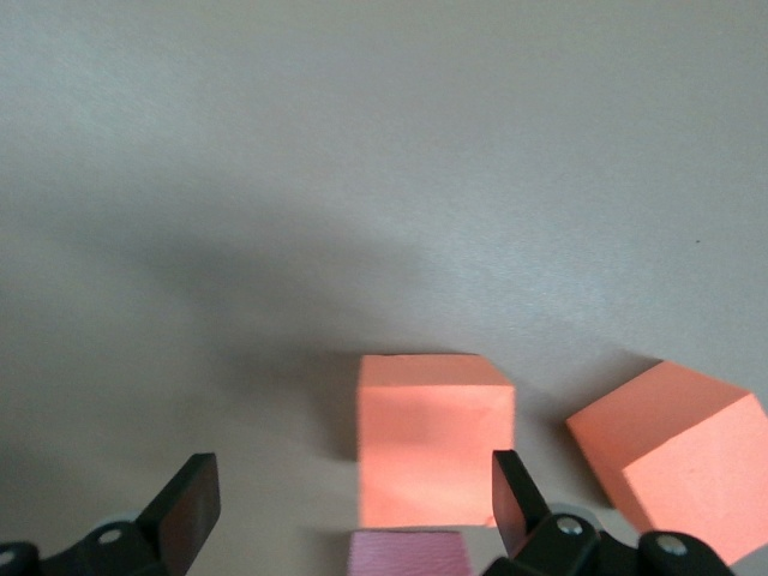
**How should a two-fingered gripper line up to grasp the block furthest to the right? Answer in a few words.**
Turn to match its angled sides.

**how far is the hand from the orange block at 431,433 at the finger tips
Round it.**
around 4cm

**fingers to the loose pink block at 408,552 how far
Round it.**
around 10cm

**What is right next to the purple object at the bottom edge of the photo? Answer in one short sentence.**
The middle salmon-orange block is right next to the purple object.

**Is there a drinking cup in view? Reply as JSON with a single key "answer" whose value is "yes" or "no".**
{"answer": "no"}

